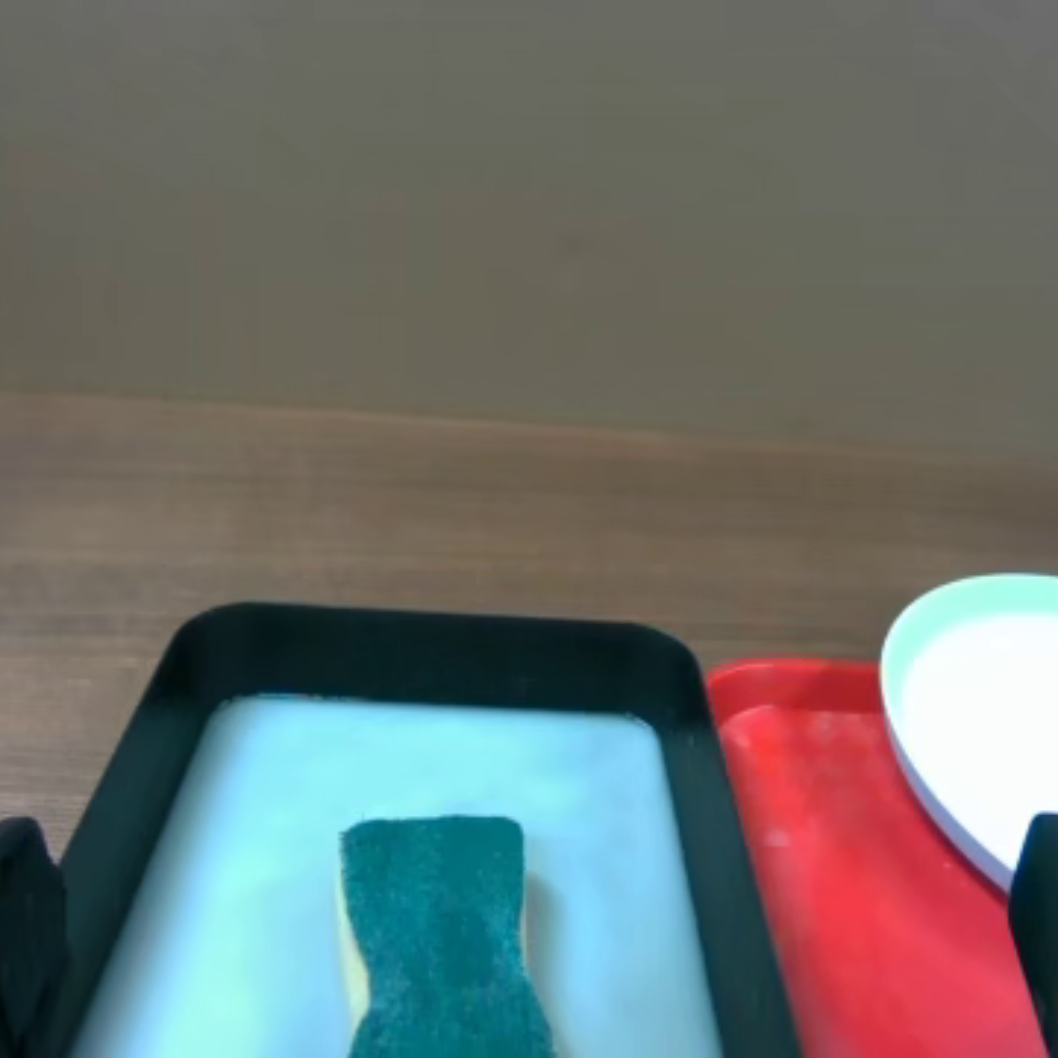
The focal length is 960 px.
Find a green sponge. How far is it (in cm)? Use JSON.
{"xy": [430, 868], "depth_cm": 26.3}
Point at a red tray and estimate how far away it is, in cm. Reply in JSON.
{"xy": [886, 915], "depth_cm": 29.8}
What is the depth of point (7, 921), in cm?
8.7
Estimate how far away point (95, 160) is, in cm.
53.5
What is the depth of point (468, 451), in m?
0.57
